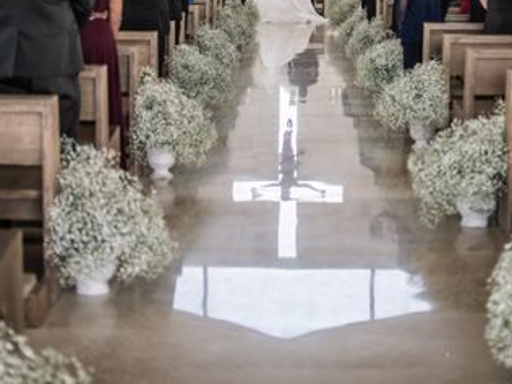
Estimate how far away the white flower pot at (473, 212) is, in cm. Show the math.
Endpoints: (456, 206), (495, 206)
Actual size ≈ 18.2 cm
Size in the image = 495 - 456 = 39 px
Focal length ≈ 1300 px
Distance from the camera = focal length * actual size / size in the image = 1300 * 18.2 / 39 = 606.7 cm
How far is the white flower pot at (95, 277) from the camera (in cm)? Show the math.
Endpoints: (75, 277), (112, 277)
Actual size ≈ 13.9 cm
Size in the image = 112 - 75 = 37 px
Distance from the camera = focal length * actual size / size in the image = 1300 * 13.9 / 37 = 488.4 cm
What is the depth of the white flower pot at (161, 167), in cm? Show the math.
Endpoints: (161, 147), (161, 184)
Actual size ≈ 20.2 cm
Size in the image = 184 - 147 = 37 px
Distance from the camera = focal length * actual size / size in the image = 1300 * 20.2 / 37 = 709.7 cm
